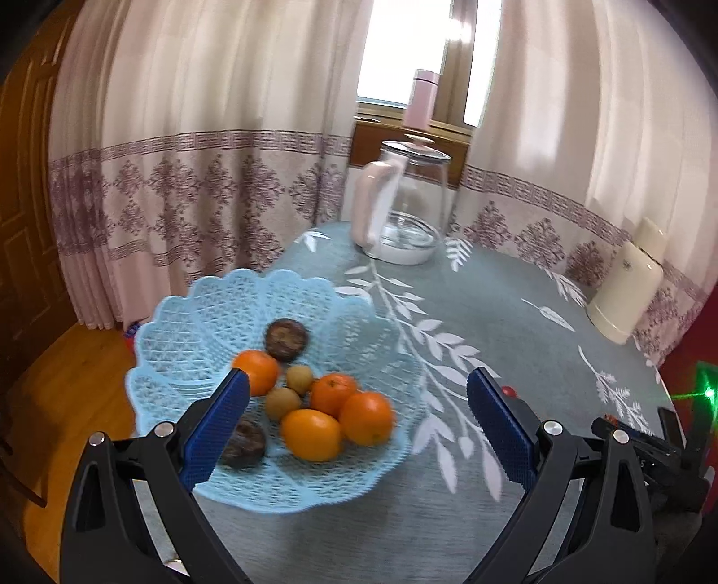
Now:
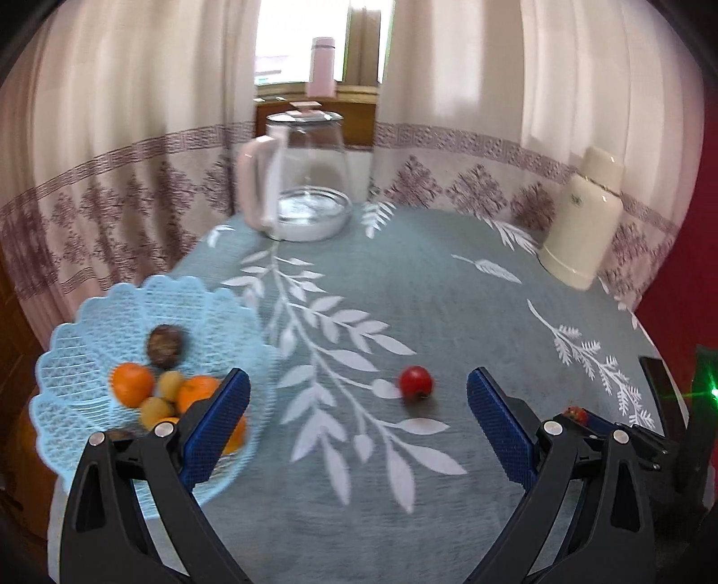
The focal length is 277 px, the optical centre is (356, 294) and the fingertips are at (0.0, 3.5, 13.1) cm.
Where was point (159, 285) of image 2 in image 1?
[284, 279]
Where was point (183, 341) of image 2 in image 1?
[307, 338]
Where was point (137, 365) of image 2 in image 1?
[262, 354]
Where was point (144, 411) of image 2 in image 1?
[268, 400]
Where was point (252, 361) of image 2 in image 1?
[382, 365]
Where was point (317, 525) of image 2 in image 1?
[430, 509]
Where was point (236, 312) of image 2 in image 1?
[372, 321]
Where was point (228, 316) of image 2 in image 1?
[361, 322]
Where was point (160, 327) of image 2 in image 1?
[283, 320]
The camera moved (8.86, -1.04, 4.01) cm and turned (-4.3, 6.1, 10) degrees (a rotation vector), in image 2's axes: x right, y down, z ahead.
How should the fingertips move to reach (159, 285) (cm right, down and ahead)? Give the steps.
Same point in image 1: (284, 279)
Lens distortion: too large to triangulate
Estimated depth ≈ 22.0 cm
Right of the camera ≈ -19.1 cm
Down from the camera ≈ -0.9 cm
Offset = (right, down, depth) − fingertips = (-19.1, -0.9, 22.0) − (0.0, 3.5, 13.1) = (-19.1, -4.4, 8.9) cm
Between the fingers? no
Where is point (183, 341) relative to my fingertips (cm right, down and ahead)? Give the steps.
Same point in image 1: (307, 338)
Lens distortion: too large to triangulate
Estimated depth ≈ 21.2 cm
Right of the camera ≈ -15.6 cm
Down from the camera ≈ 4.2 cm
Offset = (right, down, depth) − fingertips = (-15.6, 4.2, 21.2) − (0.0, 3.5, 13.1) = (-15.6, 0.7, 8.1) cm
Between the fingers? no
